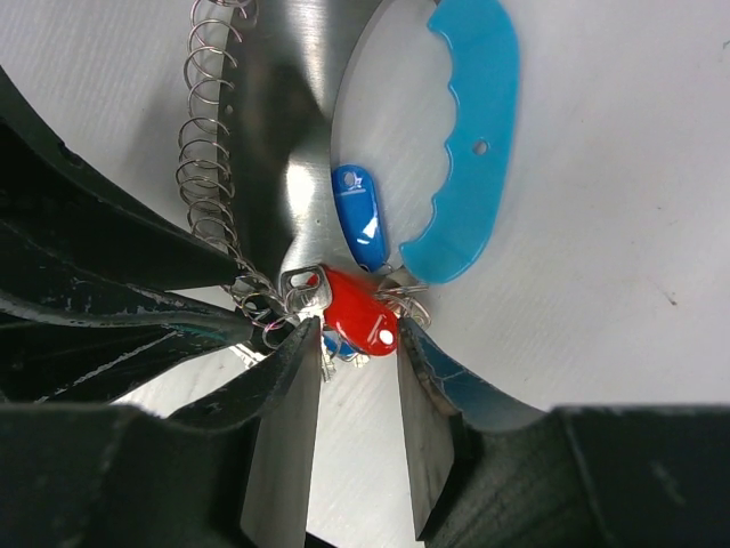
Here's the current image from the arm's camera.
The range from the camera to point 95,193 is 13.5 centimeters.
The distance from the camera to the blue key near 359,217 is 19.7 centimeters.
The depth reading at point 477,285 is 20.5 centimeters.
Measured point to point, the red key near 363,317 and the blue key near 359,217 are 4.4 centimeters apart.
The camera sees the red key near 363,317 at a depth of 19.5 centimeters.
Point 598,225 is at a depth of 19.6 centimeters.
